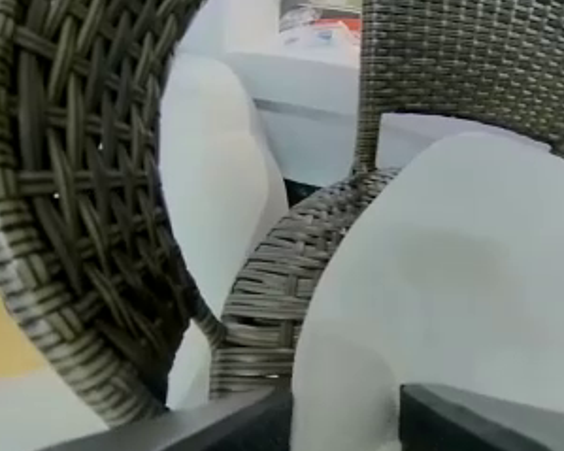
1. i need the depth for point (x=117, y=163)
11 cm
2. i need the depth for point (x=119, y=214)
10 cm
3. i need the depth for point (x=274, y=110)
61 cm
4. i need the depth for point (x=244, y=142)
42 cm
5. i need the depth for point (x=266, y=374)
14 cm
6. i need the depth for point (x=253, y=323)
16 cm
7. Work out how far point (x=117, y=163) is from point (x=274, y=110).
55 cm
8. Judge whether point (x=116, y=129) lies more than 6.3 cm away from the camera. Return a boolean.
true
